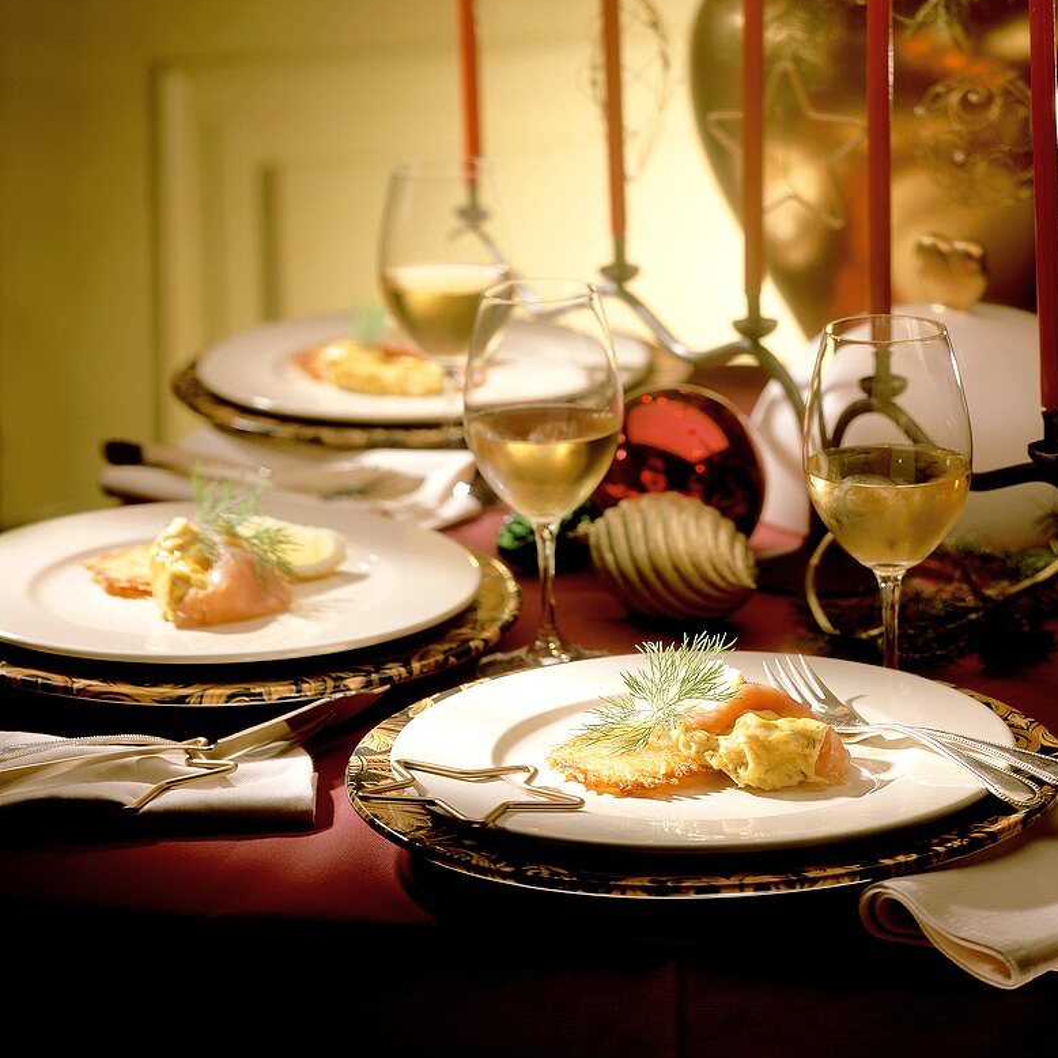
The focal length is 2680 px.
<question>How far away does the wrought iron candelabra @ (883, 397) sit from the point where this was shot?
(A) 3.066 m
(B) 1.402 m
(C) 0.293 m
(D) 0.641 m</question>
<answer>(B) 1.402 m</answer>
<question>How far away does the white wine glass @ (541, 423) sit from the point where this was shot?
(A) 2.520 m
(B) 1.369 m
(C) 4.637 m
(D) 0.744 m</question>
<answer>(B) 1.369 m</answer>
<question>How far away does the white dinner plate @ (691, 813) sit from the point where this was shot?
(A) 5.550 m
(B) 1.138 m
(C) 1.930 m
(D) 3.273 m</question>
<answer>(B) 1.138 m</answer>
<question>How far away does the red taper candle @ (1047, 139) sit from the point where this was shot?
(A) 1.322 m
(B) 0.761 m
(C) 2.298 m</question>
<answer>(A) 1.322 m</answer>
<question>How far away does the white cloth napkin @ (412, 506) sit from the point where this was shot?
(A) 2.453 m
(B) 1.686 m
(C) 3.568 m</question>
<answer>(B) 1.686 m</answer>
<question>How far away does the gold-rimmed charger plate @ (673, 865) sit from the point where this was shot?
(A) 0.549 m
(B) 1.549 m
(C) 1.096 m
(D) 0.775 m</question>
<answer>(C) 1.096 m</answer>
